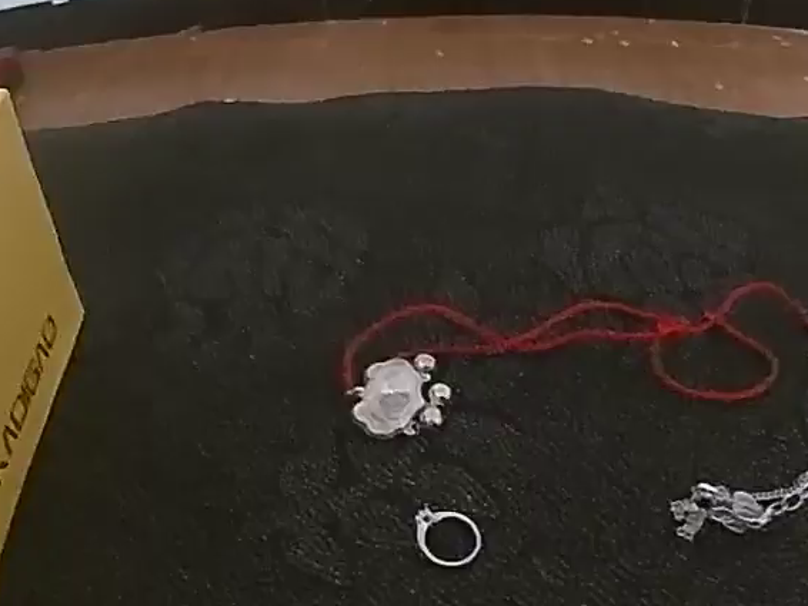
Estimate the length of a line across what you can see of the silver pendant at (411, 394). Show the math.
Real size ≈ 3.4 cm
Opposite edges: (354, 404), (450, 389)
Apparent size = sqrt((450 - 354)^2 + (404 - 389)^2) = 97 px
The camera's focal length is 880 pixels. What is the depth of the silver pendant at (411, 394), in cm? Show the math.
Distance from the camera = focal length * real size / apparent size = 880 * 3.4 / 97 = 30.8 cm
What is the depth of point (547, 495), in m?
0.281
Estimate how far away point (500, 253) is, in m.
0.360
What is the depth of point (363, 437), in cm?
29.9
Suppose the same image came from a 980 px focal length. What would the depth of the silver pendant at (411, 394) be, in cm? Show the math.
Distance from the camera = focal length * real size / apparent size = 980 * 3.4 / 97 = 34.4 cm
